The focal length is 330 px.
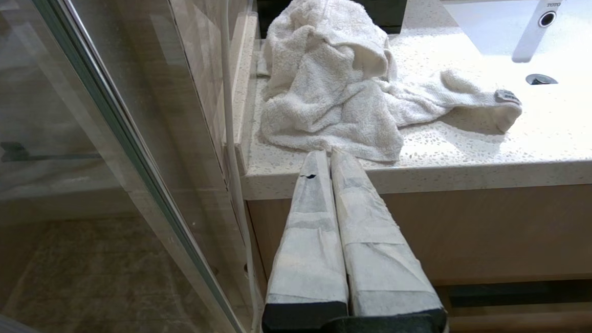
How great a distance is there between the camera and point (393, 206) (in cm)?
41.4

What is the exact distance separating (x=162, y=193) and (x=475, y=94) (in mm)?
313

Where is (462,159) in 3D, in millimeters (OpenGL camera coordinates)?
(165, 6, -326)

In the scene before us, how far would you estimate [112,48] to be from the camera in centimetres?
17.7

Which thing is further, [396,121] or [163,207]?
[396,121]

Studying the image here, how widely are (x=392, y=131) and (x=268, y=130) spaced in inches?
4.80

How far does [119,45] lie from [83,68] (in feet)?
0.10

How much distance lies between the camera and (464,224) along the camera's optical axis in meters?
0.45

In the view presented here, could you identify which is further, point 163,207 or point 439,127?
point 439,127

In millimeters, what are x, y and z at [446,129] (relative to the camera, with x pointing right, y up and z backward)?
(162, 39, -356)

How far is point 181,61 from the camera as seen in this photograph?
0.680 ft

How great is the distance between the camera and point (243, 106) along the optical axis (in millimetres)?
327

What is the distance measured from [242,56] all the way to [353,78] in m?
0.13

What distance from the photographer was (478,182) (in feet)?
1.11

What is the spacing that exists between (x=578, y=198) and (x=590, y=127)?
11.1 centimetres

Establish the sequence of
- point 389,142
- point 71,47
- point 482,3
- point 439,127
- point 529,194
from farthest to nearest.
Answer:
point 482,3 → point 529,194 → point 439,127 → point 389,142 → point 71,47

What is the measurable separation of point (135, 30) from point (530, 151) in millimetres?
363

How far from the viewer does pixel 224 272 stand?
0.41m

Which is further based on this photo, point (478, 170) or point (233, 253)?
point (233, 253)

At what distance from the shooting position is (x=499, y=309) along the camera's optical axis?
0.67 m

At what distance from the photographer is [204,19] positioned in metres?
0.25

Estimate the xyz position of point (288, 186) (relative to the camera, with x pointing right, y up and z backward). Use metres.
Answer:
(-0.007, -0.021, -0.330)

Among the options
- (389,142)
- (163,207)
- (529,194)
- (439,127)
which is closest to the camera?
(163,207)
